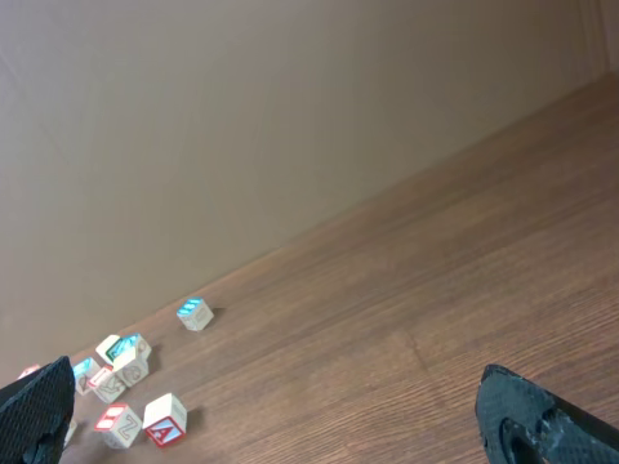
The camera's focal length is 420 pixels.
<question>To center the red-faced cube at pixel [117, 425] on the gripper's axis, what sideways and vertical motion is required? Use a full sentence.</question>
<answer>To line the gripper up with the red-faced cube at pixel [117, 425] in its own frame, it should move 15.7 cm left and 27.5 cm down.</answer>
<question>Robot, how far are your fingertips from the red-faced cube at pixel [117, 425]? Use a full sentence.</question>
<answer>From the fingertips, the distance to the red-faced cube at pixel [117, 425] comes to 38.6 cm.</answer>
